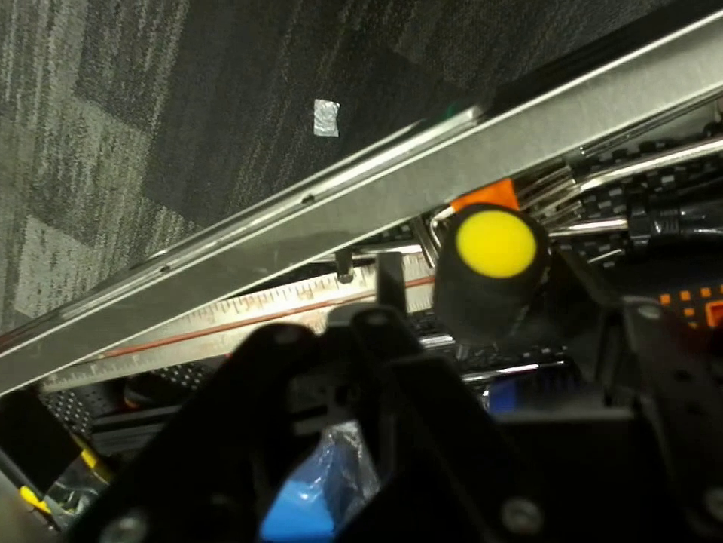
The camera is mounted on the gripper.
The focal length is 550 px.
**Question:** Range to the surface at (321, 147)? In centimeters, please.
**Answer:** 117.3 cm.

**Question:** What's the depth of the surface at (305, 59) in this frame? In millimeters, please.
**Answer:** 1114 mm.

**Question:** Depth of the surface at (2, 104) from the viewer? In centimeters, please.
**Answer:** 139.7 cm.

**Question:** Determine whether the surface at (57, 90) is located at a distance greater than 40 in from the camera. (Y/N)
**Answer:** Y.

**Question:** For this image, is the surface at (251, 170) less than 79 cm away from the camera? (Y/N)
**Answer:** N.

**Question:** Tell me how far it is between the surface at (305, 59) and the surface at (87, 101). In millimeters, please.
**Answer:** 553 mm.

